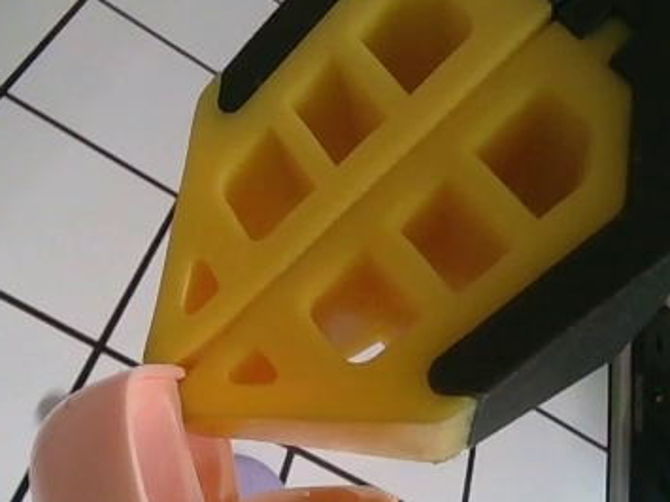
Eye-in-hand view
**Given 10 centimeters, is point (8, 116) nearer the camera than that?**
No

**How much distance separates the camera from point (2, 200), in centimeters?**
The depth is 33.5 centimeters.

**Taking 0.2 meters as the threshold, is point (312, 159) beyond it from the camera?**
No

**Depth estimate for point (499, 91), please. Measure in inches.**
Its depth is about 3.1 inches.

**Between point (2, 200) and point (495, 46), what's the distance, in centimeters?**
About 30.5 centimeters apart.

